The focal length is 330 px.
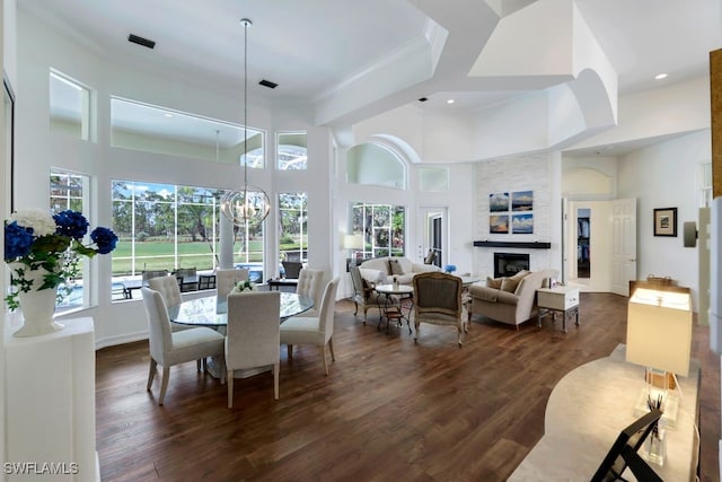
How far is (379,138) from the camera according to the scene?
8.12 metres

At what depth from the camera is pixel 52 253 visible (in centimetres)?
169

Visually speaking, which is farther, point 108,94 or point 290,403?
point 108,94

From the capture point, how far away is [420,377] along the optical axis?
3.55 meters

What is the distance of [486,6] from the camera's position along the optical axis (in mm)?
2654

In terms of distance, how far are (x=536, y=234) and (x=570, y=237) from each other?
1.00m

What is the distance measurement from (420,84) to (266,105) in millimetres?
3149

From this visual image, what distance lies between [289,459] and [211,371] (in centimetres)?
175

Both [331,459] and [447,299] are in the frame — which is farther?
[447,299]

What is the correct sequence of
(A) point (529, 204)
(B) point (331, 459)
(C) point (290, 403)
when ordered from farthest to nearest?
1. (A) point (529, 204)
2. (C) point (290, 403)
3. (B) point (331, 459)

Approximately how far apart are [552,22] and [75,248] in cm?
515

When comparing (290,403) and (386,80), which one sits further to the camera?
(386,80)

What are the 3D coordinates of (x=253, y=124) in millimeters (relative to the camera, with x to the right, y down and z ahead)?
(-1917, -2068, 5922)

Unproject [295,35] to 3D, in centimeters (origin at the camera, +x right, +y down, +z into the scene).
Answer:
(-80, -248, 402)

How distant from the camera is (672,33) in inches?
181

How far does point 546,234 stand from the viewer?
784 cm

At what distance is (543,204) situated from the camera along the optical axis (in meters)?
7.88

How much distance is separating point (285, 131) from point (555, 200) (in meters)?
6.21

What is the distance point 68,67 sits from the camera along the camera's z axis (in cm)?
399

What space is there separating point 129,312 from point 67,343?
3.50m

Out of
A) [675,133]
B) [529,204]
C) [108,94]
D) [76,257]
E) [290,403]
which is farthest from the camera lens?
[529,204]

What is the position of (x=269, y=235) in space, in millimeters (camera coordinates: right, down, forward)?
(-1714, -105, 6203)

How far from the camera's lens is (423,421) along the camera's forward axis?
8.98ft
